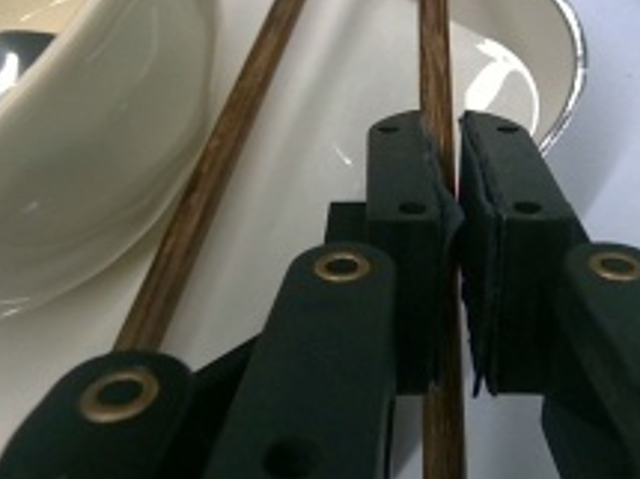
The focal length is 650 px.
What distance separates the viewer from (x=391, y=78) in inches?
5.84

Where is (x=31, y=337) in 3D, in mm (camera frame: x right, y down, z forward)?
(-60, 20, 147)

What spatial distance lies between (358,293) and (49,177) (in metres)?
0.051

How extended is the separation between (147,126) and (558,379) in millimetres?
74

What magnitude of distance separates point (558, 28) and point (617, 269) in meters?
0.072

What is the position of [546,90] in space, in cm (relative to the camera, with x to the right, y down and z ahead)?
(4.9, -3.2, 13.4)

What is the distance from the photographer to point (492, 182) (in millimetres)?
86

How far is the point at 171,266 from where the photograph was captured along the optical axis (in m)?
0.129

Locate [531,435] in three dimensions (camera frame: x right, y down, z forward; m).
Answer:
(0.037, 0.034, 0.111)

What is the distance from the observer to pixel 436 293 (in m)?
0.083

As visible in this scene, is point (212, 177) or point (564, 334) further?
point (212, 177)

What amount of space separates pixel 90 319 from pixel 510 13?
0.371 feet

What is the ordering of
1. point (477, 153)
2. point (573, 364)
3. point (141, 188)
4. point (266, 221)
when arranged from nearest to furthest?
point (573, 364) < point (477, 153) < point (141, 188) < point (266, 221)

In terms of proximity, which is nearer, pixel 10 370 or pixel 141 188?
pixel 141 188

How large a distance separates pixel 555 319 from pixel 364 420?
0.032m

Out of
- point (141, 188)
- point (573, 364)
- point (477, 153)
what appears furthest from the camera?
point (141, 188)

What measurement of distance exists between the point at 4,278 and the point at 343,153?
69mm

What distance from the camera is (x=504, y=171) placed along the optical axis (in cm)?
8.8

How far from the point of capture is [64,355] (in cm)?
14.3

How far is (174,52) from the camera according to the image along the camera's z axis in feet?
0.346

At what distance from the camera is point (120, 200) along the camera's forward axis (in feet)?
0.379

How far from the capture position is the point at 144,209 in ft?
0.412

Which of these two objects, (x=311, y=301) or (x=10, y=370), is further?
(x=10, y=370)
